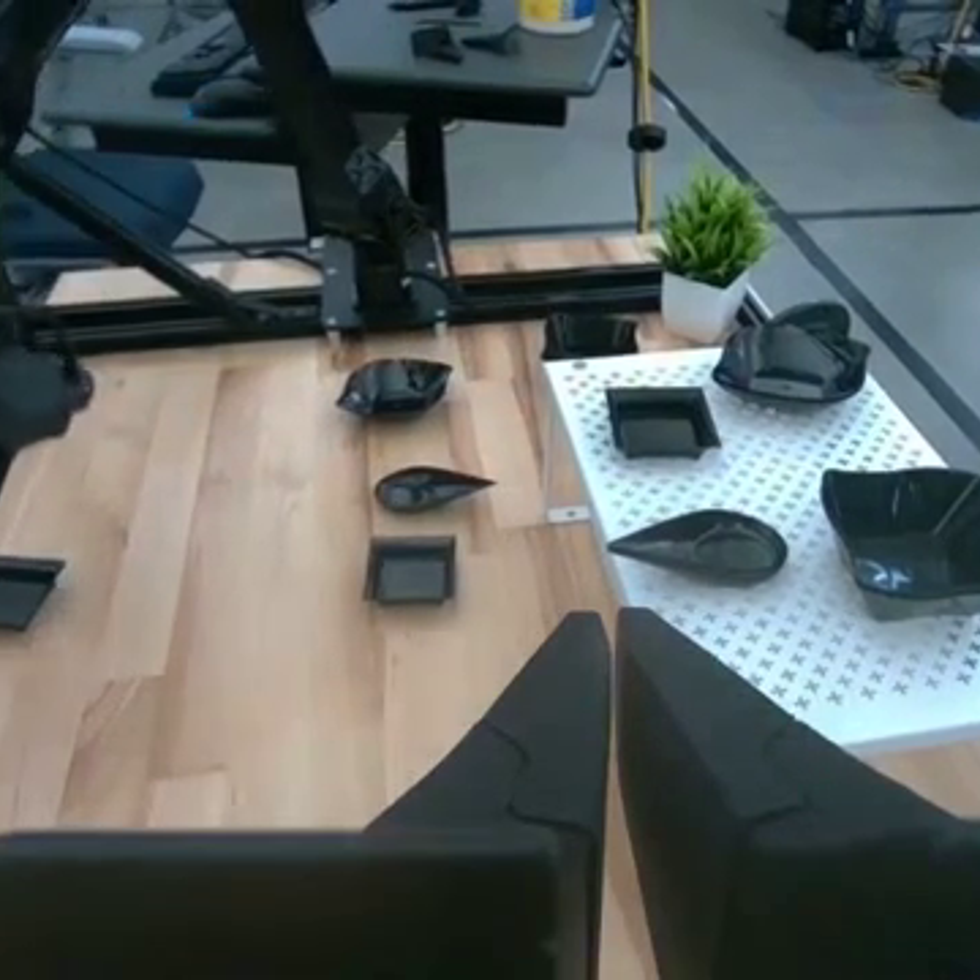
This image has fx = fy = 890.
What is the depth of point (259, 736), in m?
0.535
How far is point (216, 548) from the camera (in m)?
0.657
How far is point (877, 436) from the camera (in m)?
0.540
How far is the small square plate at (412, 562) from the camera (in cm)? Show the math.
Real span ≈ 6.0 cm
Opposite edges: (368, 570), (453, 570)
Span in pixels = 453 - 368 = 85 px
Depth = focal length × real span / span in pixels = 890 × 6.0 / 85 = 62.8 cm
